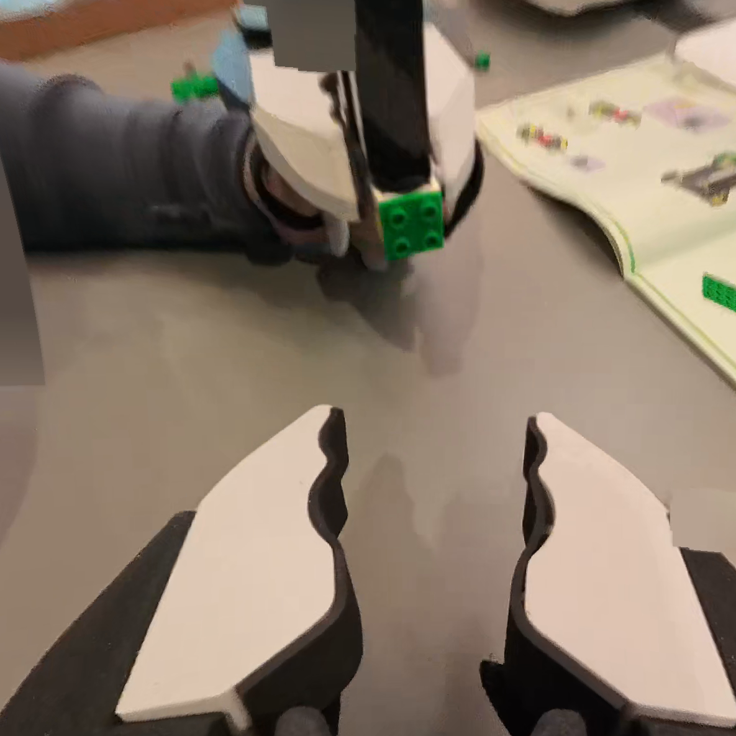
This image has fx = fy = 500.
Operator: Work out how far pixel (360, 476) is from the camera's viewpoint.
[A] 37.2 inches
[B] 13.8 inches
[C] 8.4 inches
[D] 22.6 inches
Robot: C
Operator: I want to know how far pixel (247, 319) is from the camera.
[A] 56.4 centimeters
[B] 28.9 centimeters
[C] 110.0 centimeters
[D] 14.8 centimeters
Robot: B
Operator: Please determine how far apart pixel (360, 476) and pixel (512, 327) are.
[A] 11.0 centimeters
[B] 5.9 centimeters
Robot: A
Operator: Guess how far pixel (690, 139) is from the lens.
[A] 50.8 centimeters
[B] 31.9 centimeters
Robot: B
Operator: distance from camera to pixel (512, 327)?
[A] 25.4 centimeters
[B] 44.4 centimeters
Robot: A
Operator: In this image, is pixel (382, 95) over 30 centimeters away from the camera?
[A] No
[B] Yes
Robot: A
